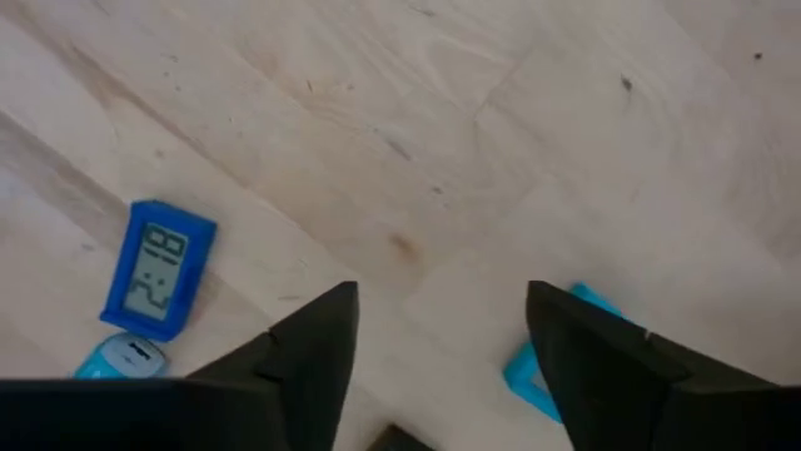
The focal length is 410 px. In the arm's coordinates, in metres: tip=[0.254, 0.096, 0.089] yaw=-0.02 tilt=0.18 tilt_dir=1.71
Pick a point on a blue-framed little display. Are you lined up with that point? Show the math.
Blue-framed little display: at (168, 233)
Where the gripper would land: (430, 229)
Gap right in the image ~ -0.125 m
Gap up in the image ~ 0.000 m
Image right, in the arm's axes = (cos(yaw), sin(yaw)) = (cos(-0.02), sin(-0.02)) = (1.000, -0.020)
Image up, in the arm's axes = (-sin(yaw), cos(yaw)) = (0.020, 1.000)
Move = gap right * image right + gap up * image up = -0.125 * (1.000, -0.020) + 0.000 * (0.020, 1.000) = (-0.125, 0.003) m
Goal = tip + move = (0.254, 0.096) + (-0.125, 0.003) = (0.129, 0.099) m
Length of the move = sqrt((-0.125)**2 + 0.003**2) = 0.125 m
Lined up (within 0.02 m)? 0.125 >= 0.02, so no
